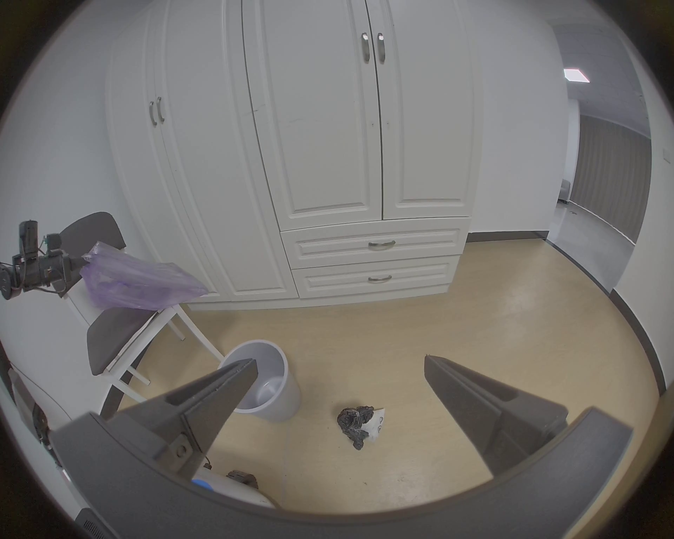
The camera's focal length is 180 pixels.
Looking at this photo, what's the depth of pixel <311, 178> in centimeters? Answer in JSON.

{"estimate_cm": 58.0}

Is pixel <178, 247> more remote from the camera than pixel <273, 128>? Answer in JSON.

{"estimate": true}

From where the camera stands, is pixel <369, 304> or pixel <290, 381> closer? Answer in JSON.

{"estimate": "pixel <290, 381>"}

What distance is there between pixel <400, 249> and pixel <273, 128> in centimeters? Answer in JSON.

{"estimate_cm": 65.3}

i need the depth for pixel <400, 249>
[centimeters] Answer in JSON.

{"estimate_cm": 74.0}

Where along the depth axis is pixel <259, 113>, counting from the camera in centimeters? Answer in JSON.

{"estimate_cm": 43.9}

